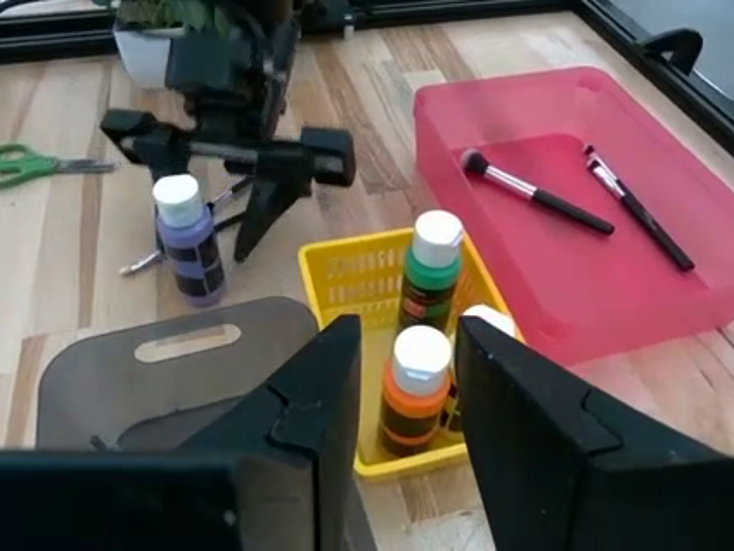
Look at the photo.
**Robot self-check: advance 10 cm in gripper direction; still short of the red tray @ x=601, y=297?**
yes

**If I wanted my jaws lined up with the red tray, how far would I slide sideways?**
right: 17.1 cm

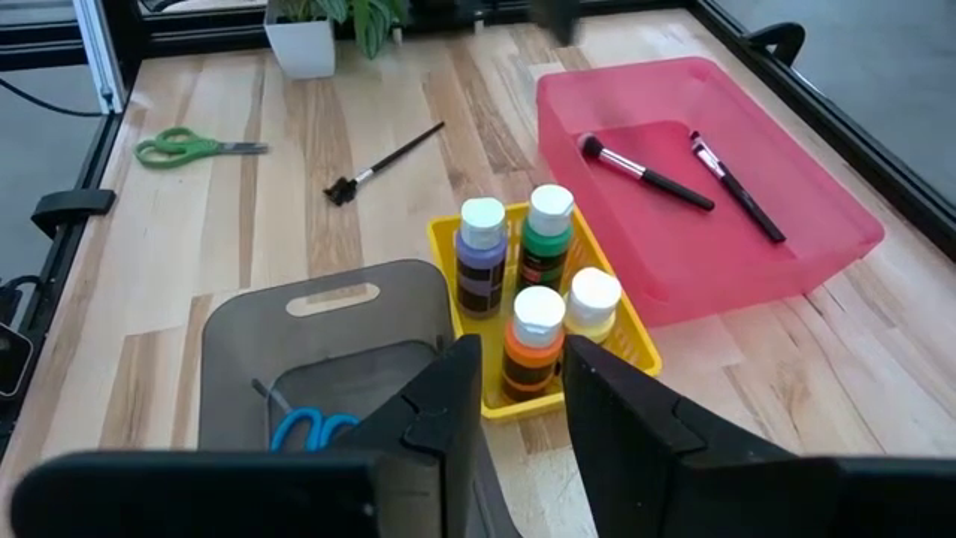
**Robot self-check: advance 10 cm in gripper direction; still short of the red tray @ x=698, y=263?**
yes

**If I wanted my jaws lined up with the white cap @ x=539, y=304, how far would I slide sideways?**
right: 2.1 cm

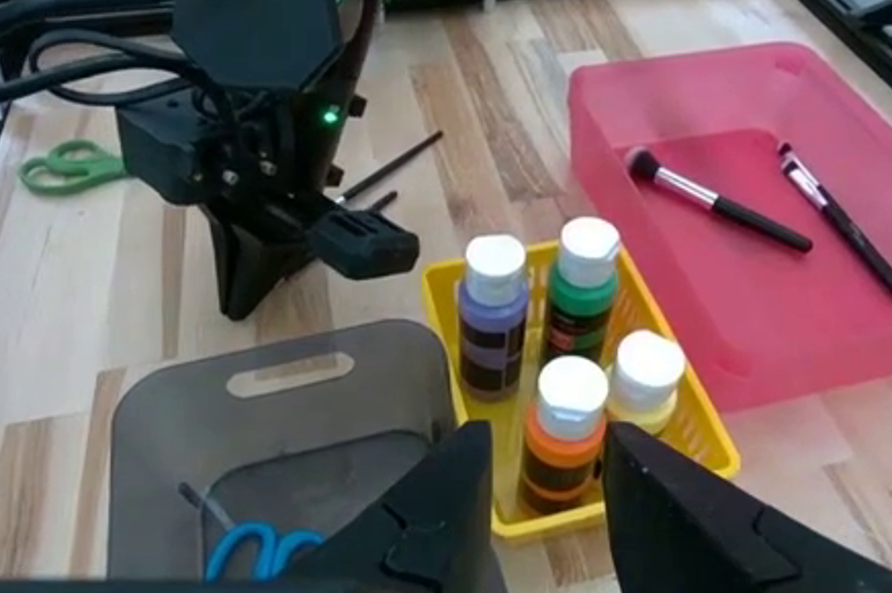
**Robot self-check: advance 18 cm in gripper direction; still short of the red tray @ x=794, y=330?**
yes

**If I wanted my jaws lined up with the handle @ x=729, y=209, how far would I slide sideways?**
right: 15.3 cm

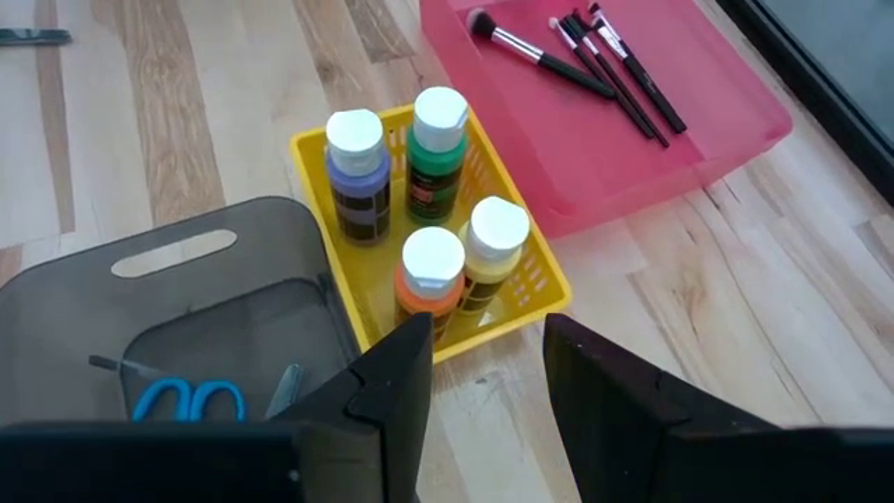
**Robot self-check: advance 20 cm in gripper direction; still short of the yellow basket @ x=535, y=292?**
no

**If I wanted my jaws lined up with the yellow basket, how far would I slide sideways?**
right: 4.1 cm

